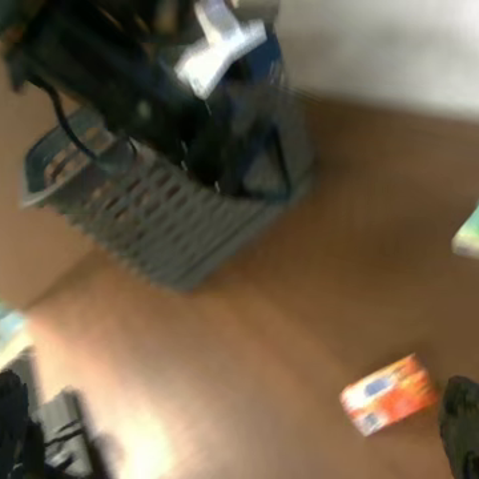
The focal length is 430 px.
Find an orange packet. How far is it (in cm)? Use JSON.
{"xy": [393, 393], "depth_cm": 39.1}
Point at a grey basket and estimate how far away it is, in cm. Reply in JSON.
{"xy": [172, 226], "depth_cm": 63.8}
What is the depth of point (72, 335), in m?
0.812
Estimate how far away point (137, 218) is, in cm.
60.8
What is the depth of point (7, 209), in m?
0.893
